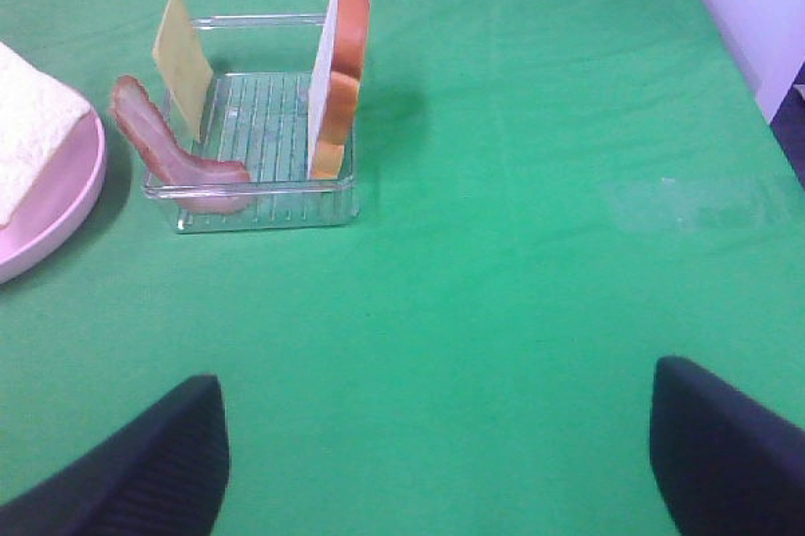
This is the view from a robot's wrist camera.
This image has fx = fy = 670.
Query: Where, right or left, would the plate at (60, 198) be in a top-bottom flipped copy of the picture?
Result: left
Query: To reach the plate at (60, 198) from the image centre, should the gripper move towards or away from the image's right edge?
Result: away from
